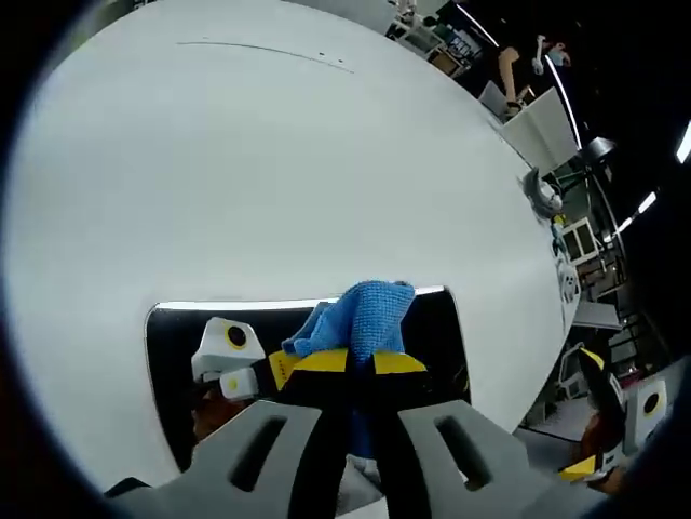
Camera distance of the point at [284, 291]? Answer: approximately 13.1 centimeters
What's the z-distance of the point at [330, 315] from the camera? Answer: approximately 12.2 centimeters
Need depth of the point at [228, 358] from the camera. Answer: approximately 9.9 centimeters
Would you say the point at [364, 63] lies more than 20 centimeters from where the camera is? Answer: yes
